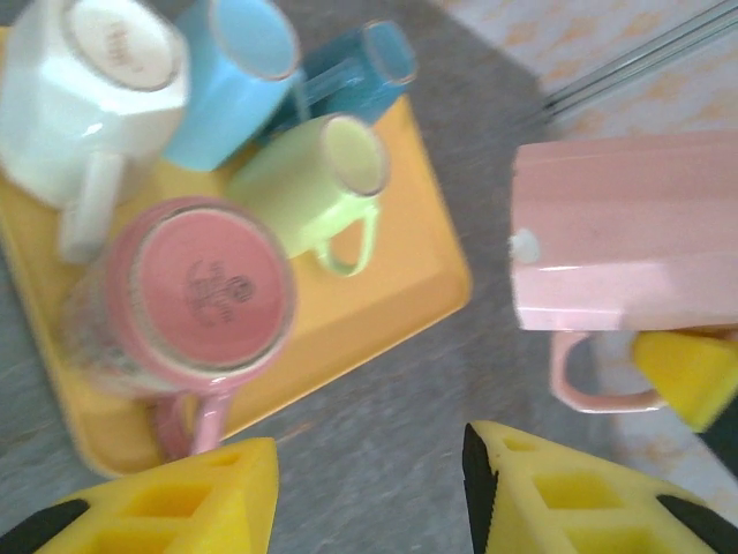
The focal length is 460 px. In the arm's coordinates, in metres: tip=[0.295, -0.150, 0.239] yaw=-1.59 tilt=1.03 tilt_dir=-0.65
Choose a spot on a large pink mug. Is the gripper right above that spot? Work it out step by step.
Large pink mug: pixel (182, 311)
Spot straight below the gripper: (94, 436)
Gap right in the picture ≈ -0.001 m
Gap up in the picture ≈ 0.049 m
Picture right, in the arm's axes = (cos(yaw), sin(yaw)) = (cos(-1.59), sin(-1.59)) = (-0.019, -1.000)
Picture up, in the arm's axes = (-sin(yaw), cos(yaw)) = (1.000, -0.019)
Move = gap right × picture right + gap up × picture up = -0.001 × (-0.019, -1.000) + 0.049 × (1.000, -0.019) = (0.049, 0.000) m
New position = tip + move = (0.295, -0.150) + (0.049, 0.000) = (0.344, -0.150) m
Length of the move = √(0.049² + 0.000²) = 0.049 m
Lined up (within 0.02 m)? 0.049 ≥ 0.02, so no
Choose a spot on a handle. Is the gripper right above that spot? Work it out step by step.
Handle: pixel (88, 214)
Spot straight below the gripper: (94, 436)
Gap right in the picture ≈ -0.032 m
Gap up in the picture ≈ 0.102 m
Picture right, in the arm's axes = (cos(yaw), sin(yaw)) = (cos(-1.59), sin(-1.59)) = (-0.019, -1.000)
Picture up, in the arm's axes = (-sin(yaw), cos(yaw)) = (1.000, -0.019)
Move = gap right × picture right + gap up × picture up = -0.032 × (-0.019, -1.000) + 0.102 × (1.000, -0.019) = (0.103, 0.030) m
New position = tip + move = (0.295, -0.150) + (0.103, 0.030) = (0.398, -0.120) m
Length of the move = √(0.103² + 0.030²) = 0.107 m
Lined up (within 0.02 m)? 0.107 ≥ 0.02, so no
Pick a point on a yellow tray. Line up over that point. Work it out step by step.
Yellow tray: pixel (416, 282)
Spot straight below the gripper: (94, 436)
Gap right in the picture ≈ 0.265 m
Gap up in the picture ≈ 0.141 m
Picture right, in the arm's axes = (cos(yaw), sin(yaw)) = (cos(-1.59), sin(-1.59)) = (-0.019, -1.000)
Picture up, in the arm's axes = (-sin(yaw), cos(yaw)) = (1.000, -0.019)
Move = gap right × picture right + gap up × picture up = 0.265 × (-0.019, -1.000) + 0.141 × (1.000, -0.019) = (0.136, -0.268) m
New position = tip + move = (0.295, -0.150) + (0.136, -0.268) = (0.431, -0.418) m
Length of the move = √(0.136² + (-0.268)²) = 0.301 m
Lined up to begin with (within 0.02 m)? 0.301 ≥ 0.02, so no
